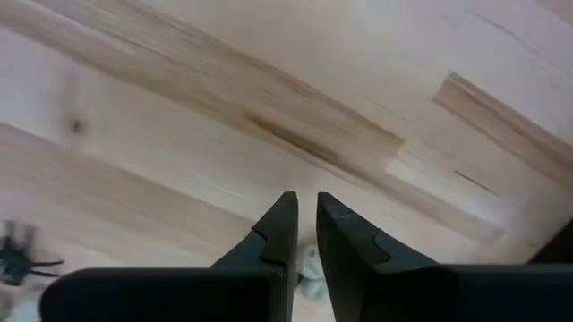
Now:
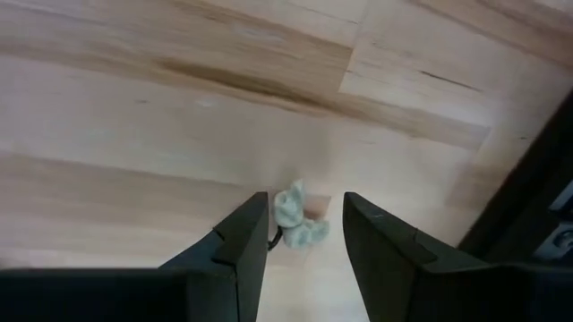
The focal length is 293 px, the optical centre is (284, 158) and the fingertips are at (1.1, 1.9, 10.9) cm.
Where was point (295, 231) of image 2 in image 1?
[314, 284]
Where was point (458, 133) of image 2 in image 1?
[474, 227]
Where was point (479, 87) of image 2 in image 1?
[499, 193]
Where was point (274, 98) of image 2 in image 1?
[328, 164]
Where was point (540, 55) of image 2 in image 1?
[553, 178]
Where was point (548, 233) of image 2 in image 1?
out of view
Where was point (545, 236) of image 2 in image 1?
out of view
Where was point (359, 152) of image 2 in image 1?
[385, 224]
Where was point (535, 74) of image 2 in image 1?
[549, 193]
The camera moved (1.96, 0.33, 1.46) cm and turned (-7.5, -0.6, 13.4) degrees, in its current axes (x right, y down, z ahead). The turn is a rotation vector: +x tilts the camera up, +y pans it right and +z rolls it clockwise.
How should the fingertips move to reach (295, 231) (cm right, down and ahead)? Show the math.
In image 1: (314, 284)
Lens distortion: small
Corrected for the turn = (314, 284) rotated by (7.5, 0.6, -13.4) degrees = (339, 231)
Disparity in x = 339 - 295 = 44 px
Pixels from centre = 339 - 284 = 55 px
Depth = (focal length × move right - pixels from centre × move ahead) / disparity = (293 × 1.96 - 55 × 1.46) / 44 = (574.28 - 80.3) / 44 = 493.98 / 44 = 11.2 cm
Right of the camera = (x - centre x) × depth / focal length = (295 - 284) × 11.2 / 293 = 0.4 cm
Down from the camera = (y - centre y) × depth / focal length = (231 - 158) × 11.2 / 293 = 2.8 cm
From the fingertips = (right, down, depth) - fingertips = (0.4, 2.8, 11.2) - (1.1, 1.9, 10.9) = (-0.7, 0.9, 0.3) cm
Would the fingertips close on that exact spot? yes
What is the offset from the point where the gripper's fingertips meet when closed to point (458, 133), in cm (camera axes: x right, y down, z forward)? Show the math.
In image 1: (474, 227)
Lens distortion: small
Corrected for the turn = (474, 227) rotated by (7.5, 0.6, -13.4) degrees = (482, 143)
Disparity in x = 482 - 458 = 24 px
Pixels from centre = 482 - 284 = 198 px
Depth = (focal length × move right - pixels from centre × move ahead) / disparity = (293 × 1.96 - 198 × 1.46) / 24 = (574.28 - 289.08) / 24 = 285.2 / 24 = 11.9 cm
Right of the camera = (x - centre x) × depth / focal length = (458 - 284) × 11.9 / 293 = 7.1 cm
Down from the camera = (y - centre y) × depth / focal length = (133 - 158) × 11.9 / 293 = -1.0 cm
From the fingertips = (right, down, depth) - fingertips = (7.1, -1.0, 11.9) - (1.1, 1.9, 10.9) = (6.0, -2.9, 1.0) cm
Would the fingertips close on that exact spot? no
